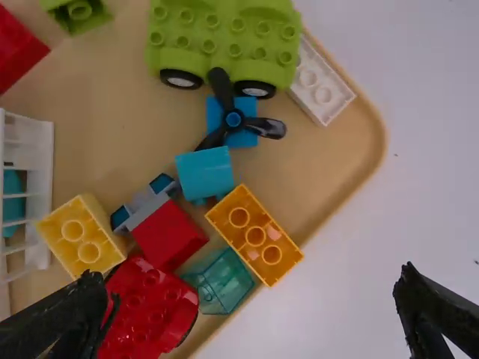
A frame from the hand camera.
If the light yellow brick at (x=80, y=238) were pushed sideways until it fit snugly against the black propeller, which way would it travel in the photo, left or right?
Right.
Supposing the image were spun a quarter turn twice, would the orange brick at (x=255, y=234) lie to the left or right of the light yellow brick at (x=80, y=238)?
Left.
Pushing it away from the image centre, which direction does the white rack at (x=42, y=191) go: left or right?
Left.
